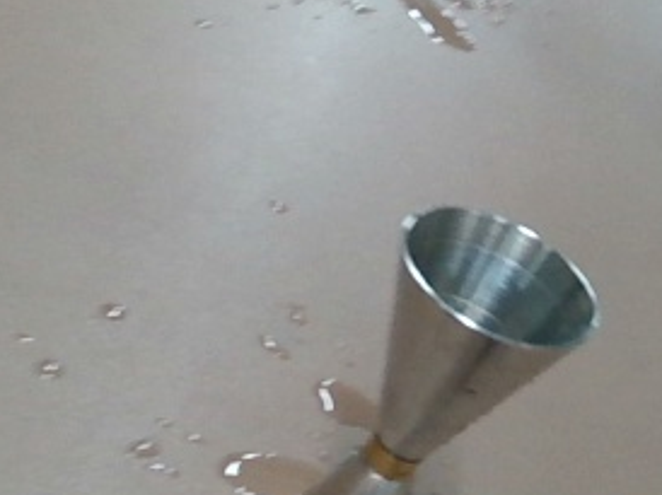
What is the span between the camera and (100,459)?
282 mm

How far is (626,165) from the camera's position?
0.605m

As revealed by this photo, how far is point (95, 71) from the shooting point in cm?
46.2

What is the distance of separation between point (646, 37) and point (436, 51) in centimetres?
30.1

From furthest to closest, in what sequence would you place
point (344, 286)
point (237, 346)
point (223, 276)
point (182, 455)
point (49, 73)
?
point (49, 73), point (344, 286), point (223, 276), point (237, 346), point (182, 455)

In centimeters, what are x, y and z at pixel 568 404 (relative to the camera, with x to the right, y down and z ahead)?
(9.7, 6.4, 38.5)

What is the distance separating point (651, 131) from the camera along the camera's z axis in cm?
66.6

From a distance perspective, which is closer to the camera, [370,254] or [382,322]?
[382,322]

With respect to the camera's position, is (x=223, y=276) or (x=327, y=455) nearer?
(x=327, y=455)

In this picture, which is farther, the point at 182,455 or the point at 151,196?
the point at 151,196

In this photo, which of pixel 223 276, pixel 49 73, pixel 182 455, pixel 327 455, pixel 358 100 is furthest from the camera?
pixel 358 100

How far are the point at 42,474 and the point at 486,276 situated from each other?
0.141 meters

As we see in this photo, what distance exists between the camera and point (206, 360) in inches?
13.05

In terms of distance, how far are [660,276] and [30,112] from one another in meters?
0.330

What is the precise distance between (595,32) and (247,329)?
565mm

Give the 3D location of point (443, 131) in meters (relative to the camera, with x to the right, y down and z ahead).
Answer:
(0.065, -0.067, 0.546)

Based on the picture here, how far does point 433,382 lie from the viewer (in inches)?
8.60

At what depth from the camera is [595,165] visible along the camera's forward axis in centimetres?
58.3

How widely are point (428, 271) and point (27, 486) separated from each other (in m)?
0.132

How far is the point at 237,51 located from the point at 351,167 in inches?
4.46

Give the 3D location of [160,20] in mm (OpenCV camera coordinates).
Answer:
(-98, -130, 532)

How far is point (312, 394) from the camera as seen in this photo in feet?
1.106

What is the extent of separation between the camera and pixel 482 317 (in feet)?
0.757
